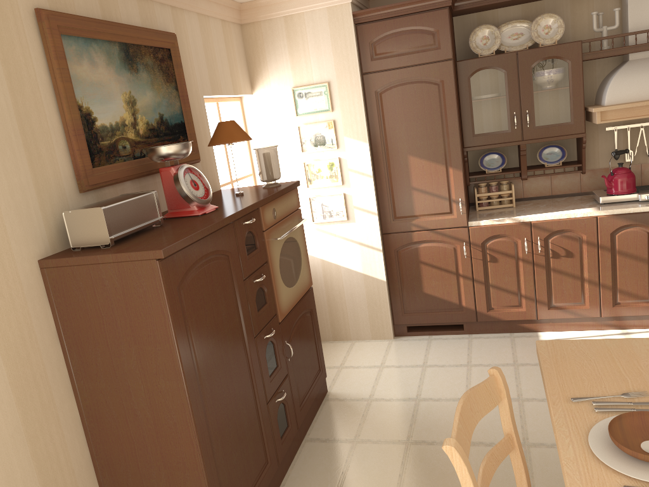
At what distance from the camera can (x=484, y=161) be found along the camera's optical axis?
4186 mm

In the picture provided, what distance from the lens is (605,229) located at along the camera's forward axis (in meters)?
3.65

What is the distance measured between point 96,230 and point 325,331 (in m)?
2.56

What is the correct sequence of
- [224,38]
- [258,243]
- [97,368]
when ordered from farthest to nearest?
[224,38]
[258,243]
[97,368]

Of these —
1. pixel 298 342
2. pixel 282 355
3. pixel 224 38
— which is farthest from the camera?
pixel 224 38

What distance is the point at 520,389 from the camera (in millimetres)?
3249

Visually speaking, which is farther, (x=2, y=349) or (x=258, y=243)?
(x=258, y=243)

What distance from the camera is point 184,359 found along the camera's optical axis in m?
1.97

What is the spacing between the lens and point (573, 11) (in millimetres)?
3898

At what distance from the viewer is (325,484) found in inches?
105

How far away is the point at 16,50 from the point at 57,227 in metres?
0.64

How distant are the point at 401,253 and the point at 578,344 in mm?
2094

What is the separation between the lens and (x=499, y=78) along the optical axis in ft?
12.7

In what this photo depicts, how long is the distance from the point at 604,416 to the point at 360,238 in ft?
8.52

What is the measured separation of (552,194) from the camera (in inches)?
167

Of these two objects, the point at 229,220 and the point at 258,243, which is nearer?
the point at 229,220

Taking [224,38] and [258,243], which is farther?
[224,38]

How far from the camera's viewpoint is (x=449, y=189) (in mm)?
3846

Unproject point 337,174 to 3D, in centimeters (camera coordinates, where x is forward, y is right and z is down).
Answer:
(398, 9, -49)

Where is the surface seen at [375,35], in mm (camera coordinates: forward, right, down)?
(3705, 336, -1372)

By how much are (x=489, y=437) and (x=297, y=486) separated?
0.99 metres

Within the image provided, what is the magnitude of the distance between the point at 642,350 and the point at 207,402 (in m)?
1.54

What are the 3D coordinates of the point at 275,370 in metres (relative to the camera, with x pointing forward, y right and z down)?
(2.76, -0.24, 0.62)
